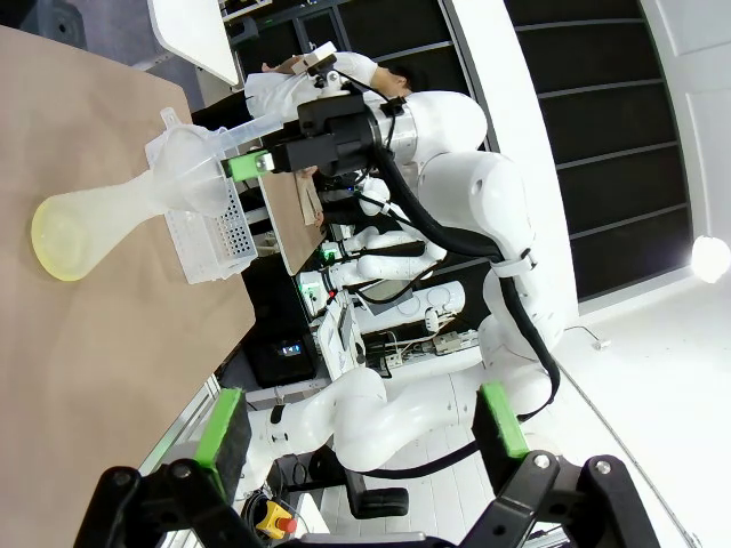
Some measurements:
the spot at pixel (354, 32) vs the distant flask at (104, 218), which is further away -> The spot at pixel (354, 32), I'd say.
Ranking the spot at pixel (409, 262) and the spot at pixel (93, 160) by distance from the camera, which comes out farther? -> The spot at pixel (409, 262) is farther.
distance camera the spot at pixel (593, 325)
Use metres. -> Around 4.44 m.
